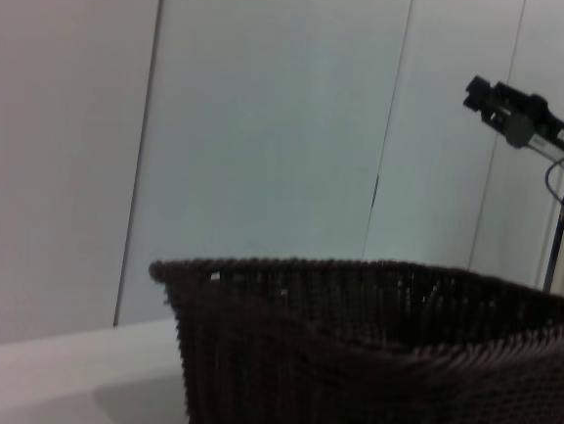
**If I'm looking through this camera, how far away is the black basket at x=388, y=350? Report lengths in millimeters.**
Roughly 256 mm from the viewpoint.

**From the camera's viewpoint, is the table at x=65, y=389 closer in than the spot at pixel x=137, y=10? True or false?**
true

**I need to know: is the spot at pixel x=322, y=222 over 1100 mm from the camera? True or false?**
false

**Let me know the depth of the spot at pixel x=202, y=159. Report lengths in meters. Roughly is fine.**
It's 0.59 m away.

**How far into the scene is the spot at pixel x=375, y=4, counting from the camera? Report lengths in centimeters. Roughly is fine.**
I'd say 74 cm.

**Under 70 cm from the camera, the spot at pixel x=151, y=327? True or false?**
true

